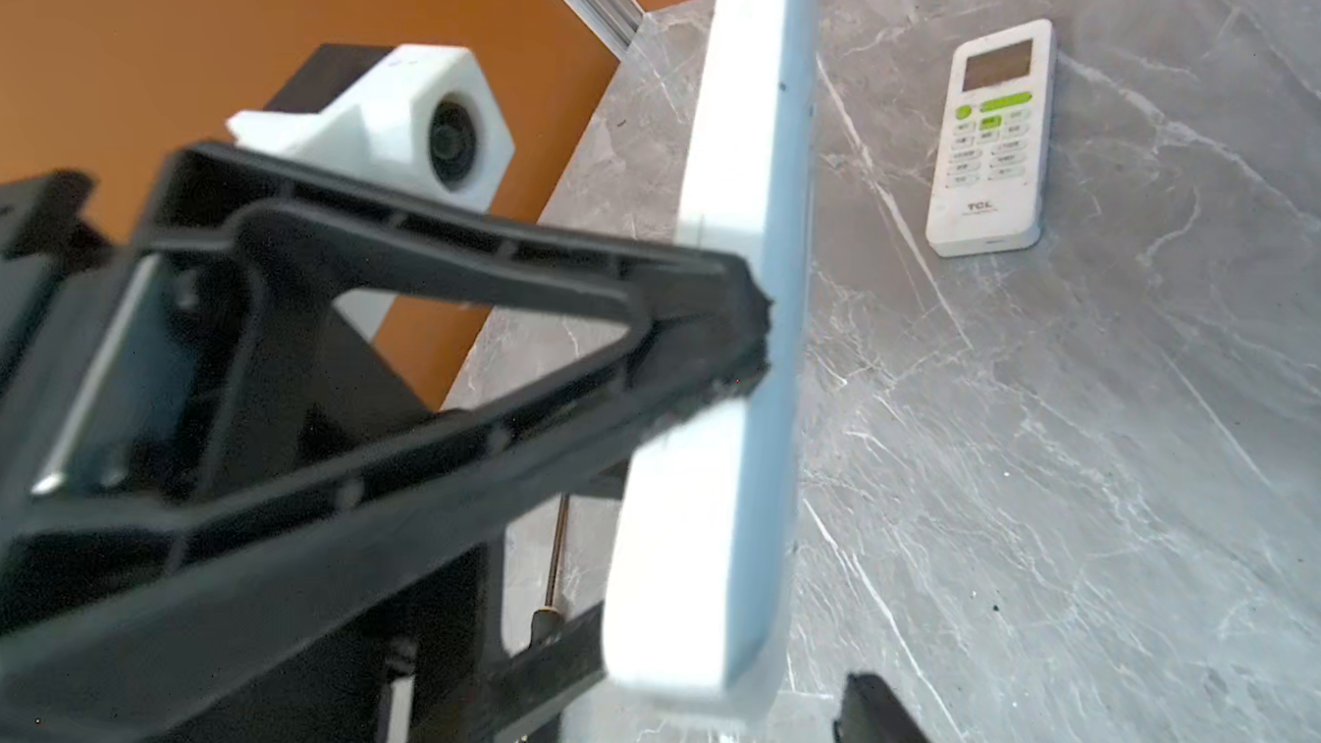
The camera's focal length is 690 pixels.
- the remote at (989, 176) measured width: 6 cm
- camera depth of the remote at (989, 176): 37 cm
